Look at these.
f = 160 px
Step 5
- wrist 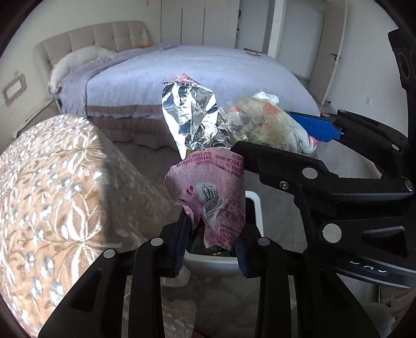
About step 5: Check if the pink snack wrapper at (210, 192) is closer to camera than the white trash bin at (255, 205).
yep

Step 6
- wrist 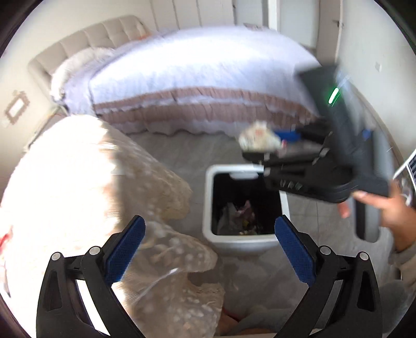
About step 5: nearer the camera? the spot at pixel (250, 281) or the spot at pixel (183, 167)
the spot at pixel (183, 167)

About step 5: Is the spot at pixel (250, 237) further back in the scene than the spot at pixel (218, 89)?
nope

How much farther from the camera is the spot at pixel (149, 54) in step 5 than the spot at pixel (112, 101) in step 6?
29.1 cm

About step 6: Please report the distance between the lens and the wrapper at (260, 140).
19.2 cm

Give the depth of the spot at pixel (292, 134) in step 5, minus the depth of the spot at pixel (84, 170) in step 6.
-7.1 cm

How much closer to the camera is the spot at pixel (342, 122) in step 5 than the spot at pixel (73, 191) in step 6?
5.5 cm

